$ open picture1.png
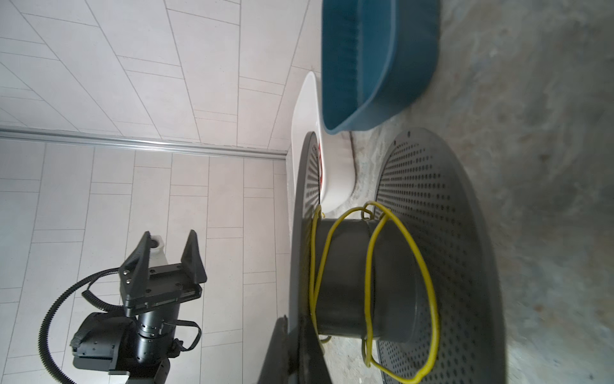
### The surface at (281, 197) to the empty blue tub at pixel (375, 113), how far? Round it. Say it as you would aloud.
sixty-six centimetres

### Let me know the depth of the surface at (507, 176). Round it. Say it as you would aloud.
sixteen centimetres

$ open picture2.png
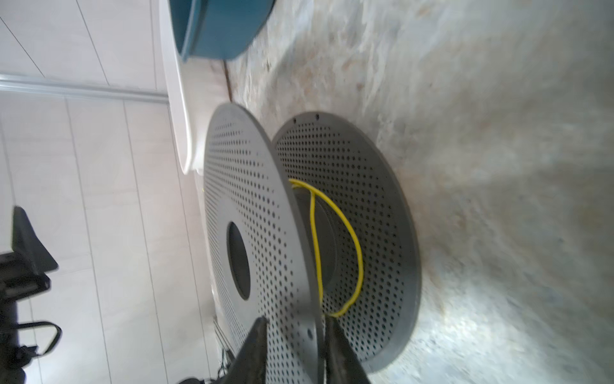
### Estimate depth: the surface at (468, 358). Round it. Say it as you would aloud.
ten centimetres

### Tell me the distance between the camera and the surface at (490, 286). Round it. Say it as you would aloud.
nine centimetres

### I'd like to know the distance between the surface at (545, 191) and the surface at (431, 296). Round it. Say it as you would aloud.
six centimetres

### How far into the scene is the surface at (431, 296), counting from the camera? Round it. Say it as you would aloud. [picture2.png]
eleven centimetres

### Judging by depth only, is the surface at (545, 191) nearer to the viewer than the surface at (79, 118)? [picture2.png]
yep

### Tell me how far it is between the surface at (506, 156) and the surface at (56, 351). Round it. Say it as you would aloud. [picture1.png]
one hundred six centimetres

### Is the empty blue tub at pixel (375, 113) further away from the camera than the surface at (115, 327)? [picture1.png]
nope

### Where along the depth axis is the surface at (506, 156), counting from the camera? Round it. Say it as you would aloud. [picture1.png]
sixteen centimetres

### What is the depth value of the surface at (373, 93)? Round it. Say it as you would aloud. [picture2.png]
twelve centimetres

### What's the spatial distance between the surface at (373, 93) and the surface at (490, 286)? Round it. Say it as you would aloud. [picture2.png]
ten centimetres

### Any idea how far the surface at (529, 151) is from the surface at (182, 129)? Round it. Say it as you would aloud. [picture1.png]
eighty-three centimetres

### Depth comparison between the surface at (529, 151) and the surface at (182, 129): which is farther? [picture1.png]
the surface at (182, 129)

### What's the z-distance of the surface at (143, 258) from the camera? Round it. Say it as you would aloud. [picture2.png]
sixty-eight centimetres

